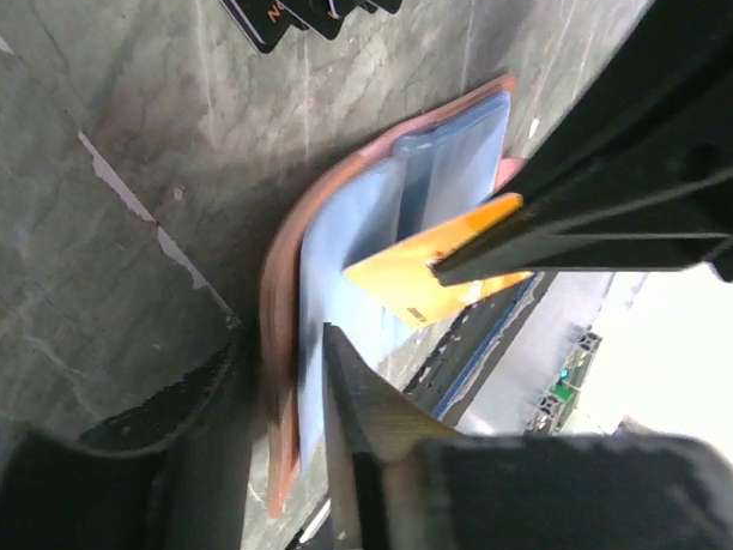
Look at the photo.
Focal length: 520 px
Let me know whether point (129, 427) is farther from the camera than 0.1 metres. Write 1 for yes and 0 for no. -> 0
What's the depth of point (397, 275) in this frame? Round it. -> 0.17 metres
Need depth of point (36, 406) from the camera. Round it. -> 0.10 metres
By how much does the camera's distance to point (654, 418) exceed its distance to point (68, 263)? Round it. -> 2.05 metres
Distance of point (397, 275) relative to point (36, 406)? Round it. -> 0.11 metres
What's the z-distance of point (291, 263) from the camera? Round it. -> 0.14 metres
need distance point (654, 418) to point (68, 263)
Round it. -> 2.43 metres
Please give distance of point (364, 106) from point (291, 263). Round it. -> 0.05 metres
